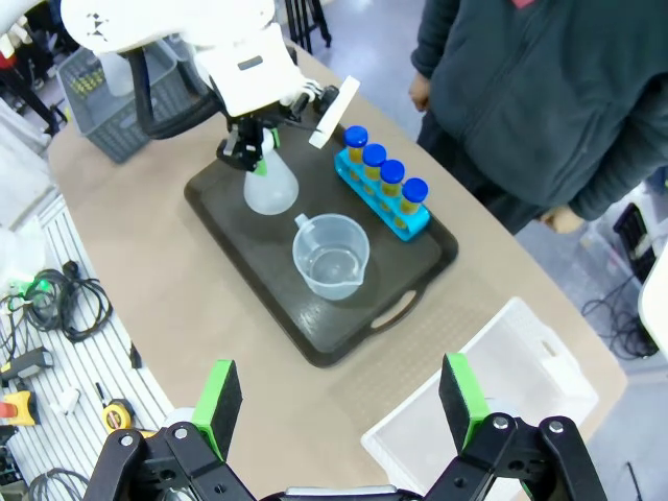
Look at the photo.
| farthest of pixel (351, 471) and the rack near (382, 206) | the rack near (382, 206) |
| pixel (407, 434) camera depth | 51 centimetres |
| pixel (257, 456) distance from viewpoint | 50 centimetres |
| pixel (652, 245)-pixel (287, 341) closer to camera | pixel (287, 341) |
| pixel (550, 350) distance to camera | 47 centimetres |
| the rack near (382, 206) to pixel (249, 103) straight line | 32 centimetres |
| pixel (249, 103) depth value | 31 centimetres |
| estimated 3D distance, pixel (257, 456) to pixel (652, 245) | 180 centimetres |
